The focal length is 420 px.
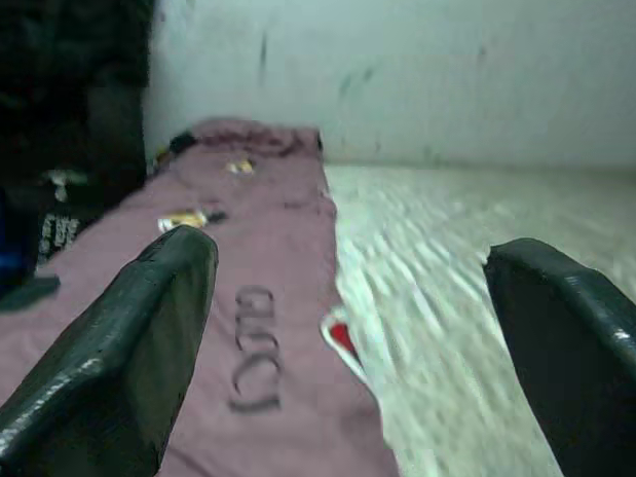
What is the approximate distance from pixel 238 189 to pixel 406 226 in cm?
37.9

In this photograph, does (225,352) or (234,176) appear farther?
(234,176)

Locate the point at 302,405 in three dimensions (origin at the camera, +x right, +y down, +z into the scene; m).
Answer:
(-0.011, 0.124, 0.313)

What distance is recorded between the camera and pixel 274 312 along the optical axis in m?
0.44

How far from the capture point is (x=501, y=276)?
0.10 meters

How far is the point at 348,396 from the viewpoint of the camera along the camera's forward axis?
330mm

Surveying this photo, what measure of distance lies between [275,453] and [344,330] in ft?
0.49

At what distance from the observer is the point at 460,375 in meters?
0.41

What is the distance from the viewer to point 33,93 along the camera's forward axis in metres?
0.94

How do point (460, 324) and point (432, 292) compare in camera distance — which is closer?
point (460, 324)

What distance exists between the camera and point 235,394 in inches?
12.65

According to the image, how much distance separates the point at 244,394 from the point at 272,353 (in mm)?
58

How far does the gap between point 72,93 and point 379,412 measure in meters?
1.00

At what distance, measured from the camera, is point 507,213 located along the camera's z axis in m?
0.95

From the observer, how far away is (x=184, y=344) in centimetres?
7.8

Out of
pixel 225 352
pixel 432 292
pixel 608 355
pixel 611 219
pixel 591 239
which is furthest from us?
pixel 611 219

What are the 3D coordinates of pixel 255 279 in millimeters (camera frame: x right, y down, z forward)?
(-77, 50, 521)

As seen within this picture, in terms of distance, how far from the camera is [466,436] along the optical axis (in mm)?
339

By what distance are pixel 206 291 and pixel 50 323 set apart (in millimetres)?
412

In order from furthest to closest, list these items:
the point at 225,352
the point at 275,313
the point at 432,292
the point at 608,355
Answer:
the point at 432,292, the point at 275,313, the point at 225,352, the point at 608,355

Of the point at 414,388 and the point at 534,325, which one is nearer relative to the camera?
the point at 534,325

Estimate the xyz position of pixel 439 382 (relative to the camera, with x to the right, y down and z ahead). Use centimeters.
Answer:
(11.4, 13.6, 39.9)
